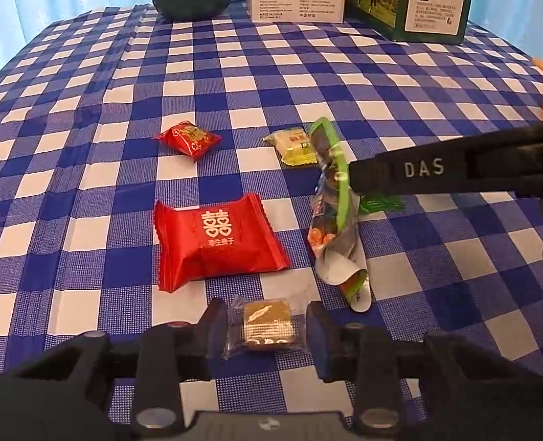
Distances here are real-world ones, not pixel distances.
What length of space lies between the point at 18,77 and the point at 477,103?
0.534m

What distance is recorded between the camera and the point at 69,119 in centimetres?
29.8

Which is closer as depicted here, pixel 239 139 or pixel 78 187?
pixel 78 187

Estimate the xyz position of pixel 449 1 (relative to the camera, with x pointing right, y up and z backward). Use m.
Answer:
(0.245, 0.299, -0.418)

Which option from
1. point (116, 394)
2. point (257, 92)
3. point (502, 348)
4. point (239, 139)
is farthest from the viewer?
point (257, 92)

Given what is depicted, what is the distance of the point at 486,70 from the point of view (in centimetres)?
40.3

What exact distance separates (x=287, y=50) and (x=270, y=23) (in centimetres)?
11.5

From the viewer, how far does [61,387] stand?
0.063 metres

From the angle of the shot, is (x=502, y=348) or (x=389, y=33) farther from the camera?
(x=389, y=33)

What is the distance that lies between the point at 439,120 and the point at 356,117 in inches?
3.25

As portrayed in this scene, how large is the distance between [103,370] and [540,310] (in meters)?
0.223

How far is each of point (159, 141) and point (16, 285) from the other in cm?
15.0

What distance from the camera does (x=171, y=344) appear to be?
0.089m

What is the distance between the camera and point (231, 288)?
19.2 centimetres

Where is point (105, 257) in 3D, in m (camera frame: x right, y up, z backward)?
(-0.094, -0.021, -0.201)

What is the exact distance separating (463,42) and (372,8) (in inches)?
6.07

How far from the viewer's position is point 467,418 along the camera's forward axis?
55 mm

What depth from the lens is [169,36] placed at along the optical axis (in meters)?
0.445

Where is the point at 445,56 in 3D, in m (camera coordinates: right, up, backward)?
(0.221, 0.207, -0.417)

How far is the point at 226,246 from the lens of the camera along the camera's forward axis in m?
0.183

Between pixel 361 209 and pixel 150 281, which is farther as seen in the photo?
pixel 361 209

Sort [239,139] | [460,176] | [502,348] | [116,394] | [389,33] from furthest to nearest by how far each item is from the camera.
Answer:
[389,33], [239,139], [502,348], [116,394], [460,176]

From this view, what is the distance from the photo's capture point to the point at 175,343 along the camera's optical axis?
0.093 m
